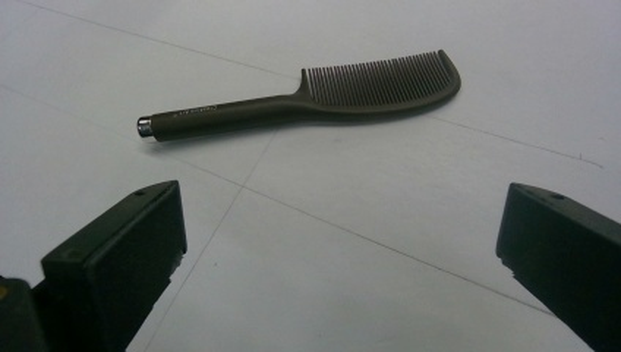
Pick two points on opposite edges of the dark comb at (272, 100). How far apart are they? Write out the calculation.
Physical size ≈ 21.7 cm
Edge pixels: (138, 119), (458, 75)
Apparent size = √((458 - 138)² + (119 - 75)²) = 323 px
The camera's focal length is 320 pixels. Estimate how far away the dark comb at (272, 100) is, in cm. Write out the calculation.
Depth = focal length × physical size / apparent size = 320 × 21.7 / 323 = 21.5 cm
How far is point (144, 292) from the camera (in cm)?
7.2
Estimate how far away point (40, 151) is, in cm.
23.3
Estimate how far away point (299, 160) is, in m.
0.206
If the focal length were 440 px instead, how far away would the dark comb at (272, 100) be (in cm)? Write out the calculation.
Depth = focal length × physical size / apparent size = 440 × 21.7 / 323 = 29.6 cm
